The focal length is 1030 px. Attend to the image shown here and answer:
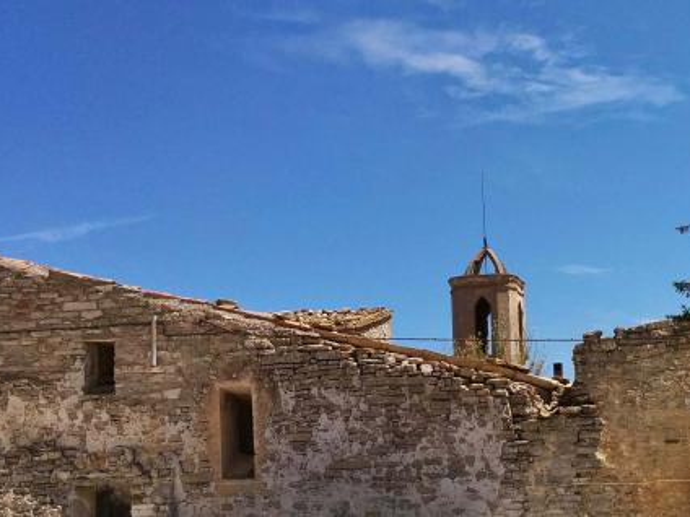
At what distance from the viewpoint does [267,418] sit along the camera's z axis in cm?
1235

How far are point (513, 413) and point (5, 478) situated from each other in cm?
630

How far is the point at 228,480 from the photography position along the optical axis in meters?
12.4

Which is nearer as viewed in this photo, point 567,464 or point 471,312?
point 567,464

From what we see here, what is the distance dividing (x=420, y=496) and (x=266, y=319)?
2838 mm

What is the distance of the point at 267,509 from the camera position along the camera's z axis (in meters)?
12.2

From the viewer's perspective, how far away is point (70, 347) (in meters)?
13.1

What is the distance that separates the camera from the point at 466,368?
39.1ft

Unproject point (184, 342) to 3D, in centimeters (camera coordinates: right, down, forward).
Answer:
(-196, 103, 1278)

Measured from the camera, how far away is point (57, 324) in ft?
43.4

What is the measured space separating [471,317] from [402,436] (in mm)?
10239

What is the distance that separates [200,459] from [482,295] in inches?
414

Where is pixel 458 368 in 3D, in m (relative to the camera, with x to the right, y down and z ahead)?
(1.31, 1.27, 11.90)

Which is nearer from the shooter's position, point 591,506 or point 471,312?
point 591,506

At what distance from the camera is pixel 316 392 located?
1219 cm

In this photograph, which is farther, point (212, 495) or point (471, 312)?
point (471, 312)

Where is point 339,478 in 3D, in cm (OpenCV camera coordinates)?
(-6, 256, 1199)

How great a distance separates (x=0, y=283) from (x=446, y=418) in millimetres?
6037

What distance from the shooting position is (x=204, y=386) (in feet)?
41.3

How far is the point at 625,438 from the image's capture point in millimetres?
11569

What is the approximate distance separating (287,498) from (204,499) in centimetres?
105
